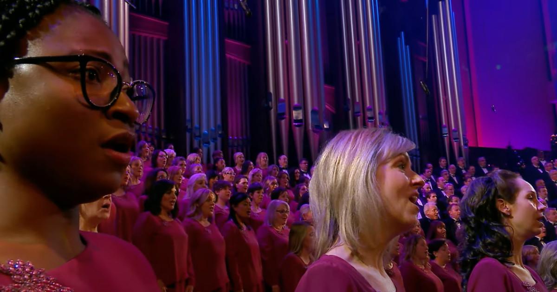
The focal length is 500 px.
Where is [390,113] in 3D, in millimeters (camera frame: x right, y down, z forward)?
(2516, -738, 11359)

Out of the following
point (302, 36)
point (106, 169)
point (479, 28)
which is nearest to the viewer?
point (106, 169)

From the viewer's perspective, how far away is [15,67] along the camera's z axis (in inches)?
26.4

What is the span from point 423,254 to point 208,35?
545cm

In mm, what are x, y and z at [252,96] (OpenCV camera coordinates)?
(-474, -910, 9273)

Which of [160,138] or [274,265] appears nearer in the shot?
[274,265]

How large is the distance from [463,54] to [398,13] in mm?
2669

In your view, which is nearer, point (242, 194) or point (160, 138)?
point (242, 194)

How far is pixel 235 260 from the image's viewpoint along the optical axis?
4.39 meters

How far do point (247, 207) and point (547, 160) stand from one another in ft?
28.6

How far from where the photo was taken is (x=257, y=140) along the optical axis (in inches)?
352

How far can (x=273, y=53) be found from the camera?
29.8 feet

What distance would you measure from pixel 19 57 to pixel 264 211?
479 cm

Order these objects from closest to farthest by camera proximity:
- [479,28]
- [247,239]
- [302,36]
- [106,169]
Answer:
[106,169] < [247,239] < [302,36] < [479,28]

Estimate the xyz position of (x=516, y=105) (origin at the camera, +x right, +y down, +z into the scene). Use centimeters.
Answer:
(632, -106, 1337)

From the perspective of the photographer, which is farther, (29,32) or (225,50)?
(225,50)

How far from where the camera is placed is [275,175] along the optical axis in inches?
265

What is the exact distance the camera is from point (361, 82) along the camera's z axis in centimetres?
1049

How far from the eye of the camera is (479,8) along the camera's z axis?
44.9 ft

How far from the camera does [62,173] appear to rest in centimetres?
66

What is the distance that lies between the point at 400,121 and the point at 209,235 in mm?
7968

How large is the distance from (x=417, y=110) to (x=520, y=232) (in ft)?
32.8

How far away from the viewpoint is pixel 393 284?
5.07 ft
